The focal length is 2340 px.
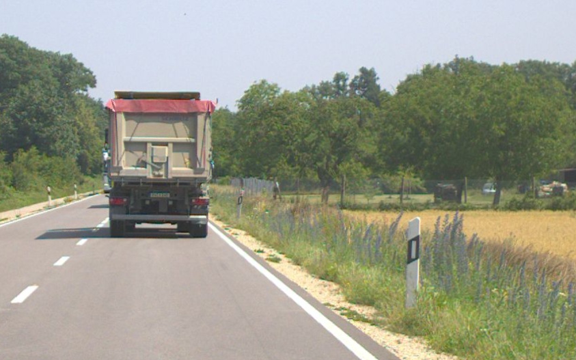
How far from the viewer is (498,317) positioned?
23.1 meters

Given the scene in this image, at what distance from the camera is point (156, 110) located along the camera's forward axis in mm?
56704

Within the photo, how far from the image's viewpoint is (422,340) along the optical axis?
2248 cm

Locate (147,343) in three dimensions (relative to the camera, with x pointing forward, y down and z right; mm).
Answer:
(21001, 1467, -1264)

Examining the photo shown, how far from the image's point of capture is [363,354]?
1990cm

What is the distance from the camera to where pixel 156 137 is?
56.5 metres

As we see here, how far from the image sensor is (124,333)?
2230 cm

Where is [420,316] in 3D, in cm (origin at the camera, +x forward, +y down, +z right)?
(2405, 139, 136)

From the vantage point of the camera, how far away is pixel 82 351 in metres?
20.1

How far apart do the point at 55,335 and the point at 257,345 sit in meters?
2.12

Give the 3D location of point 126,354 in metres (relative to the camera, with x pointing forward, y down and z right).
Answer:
(19.52, 1.45, -1.35)

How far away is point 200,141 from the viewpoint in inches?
2225

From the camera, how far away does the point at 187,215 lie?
56.5 metres
